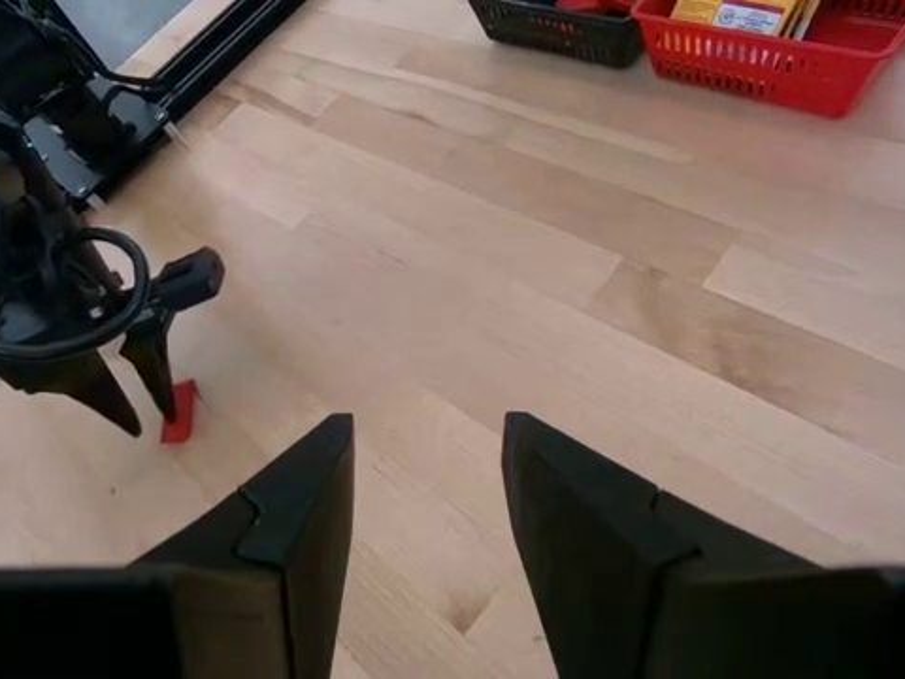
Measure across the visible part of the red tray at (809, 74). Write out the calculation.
Physical size ≈ 14.1 cm
Edges: (651, 58), (888, 58)
Size in the image = 888 − 651 = 237 px
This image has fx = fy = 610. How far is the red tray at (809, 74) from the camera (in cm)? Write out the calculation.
Depth = focal length × physical size / size in the image = 610 × 14.1 / 237 = 36.3 cm
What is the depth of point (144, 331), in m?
0.380
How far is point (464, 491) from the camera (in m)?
0.343
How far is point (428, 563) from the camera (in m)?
0.329
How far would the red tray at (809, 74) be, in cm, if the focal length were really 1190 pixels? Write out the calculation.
Depth = focal length × physical size / size in the image = 1190 × 14.1 / 237 = 70.8 cm
